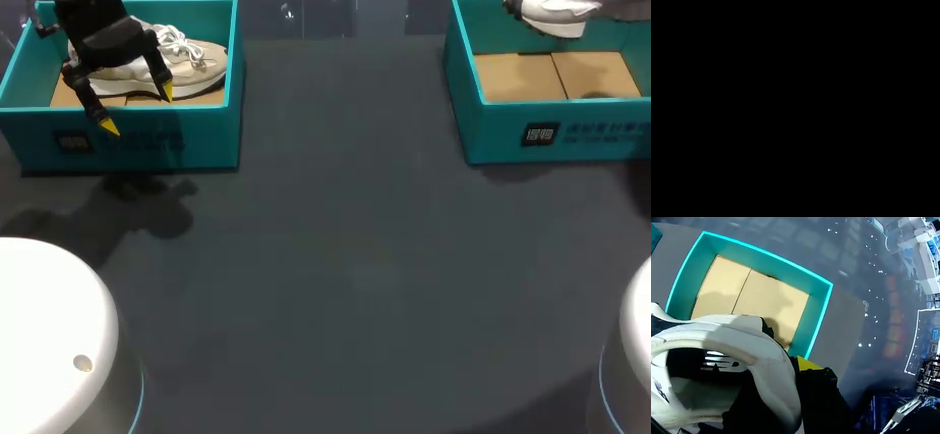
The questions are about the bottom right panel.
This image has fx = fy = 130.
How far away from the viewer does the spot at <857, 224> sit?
~484 mm

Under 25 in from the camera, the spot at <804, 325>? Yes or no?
yes

